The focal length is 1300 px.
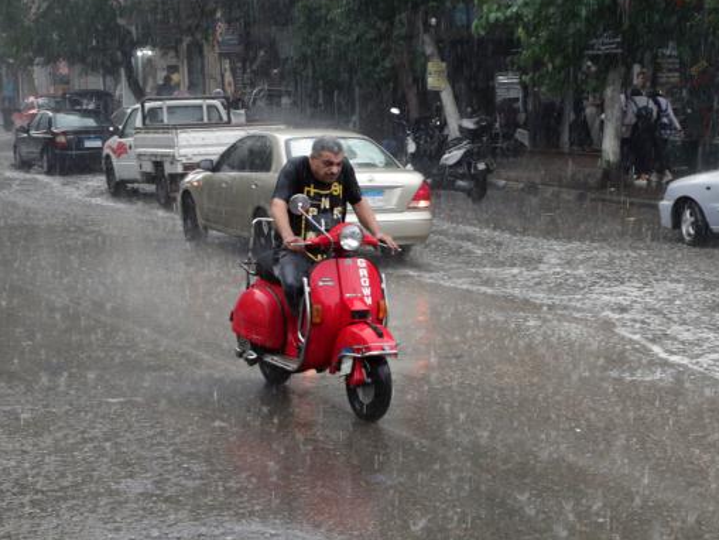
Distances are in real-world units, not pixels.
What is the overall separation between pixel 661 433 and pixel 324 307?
202cm

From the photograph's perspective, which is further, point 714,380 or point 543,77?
point 543,77

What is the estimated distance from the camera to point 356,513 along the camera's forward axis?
5.82m

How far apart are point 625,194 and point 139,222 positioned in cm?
811

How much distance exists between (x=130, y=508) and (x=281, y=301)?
236 cm

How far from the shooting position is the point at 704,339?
32.3 feet

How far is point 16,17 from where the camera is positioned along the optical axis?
39.0m

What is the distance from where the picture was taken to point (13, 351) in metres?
9.70

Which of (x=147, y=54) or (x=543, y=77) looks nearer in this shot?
(x=543, y=77)

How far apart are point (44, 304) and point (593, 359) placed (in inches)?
203

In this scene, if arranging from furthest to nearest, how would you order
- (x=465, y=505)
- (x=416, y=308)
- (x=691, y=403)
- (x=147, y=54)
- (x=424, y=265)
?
(x=147, y=54) > (x=424, y=265) > (x=416, y=308) > (x=691, y=403) > (x=465, y=505)

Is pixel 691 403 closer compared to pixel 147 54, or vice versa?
pixel 691 403

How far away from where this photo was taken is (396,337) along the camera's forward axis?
10.1m

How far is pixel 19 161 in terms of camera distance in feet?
100

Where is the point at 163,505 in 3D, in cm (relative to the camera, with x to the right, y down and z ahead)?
(-91, 108, 599)

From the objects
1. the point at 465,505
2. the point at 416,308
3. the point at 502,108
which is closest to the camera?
the point at 465,505

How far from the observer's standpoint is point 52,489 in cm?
625

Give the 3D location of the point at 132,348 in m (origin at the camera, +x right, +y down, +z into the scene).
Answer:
(-1.70, 0.59, 9.71)

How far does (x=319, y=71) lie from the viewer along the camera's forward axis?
33052mm

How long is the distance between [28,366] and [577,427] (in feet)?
13.1

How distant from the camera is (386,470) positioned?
653 cm

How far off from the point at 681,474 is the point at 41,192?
19.1 meters

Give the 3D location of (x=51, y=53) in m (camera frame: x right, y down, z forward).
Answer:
(-9.44, -6.65, 39.83)
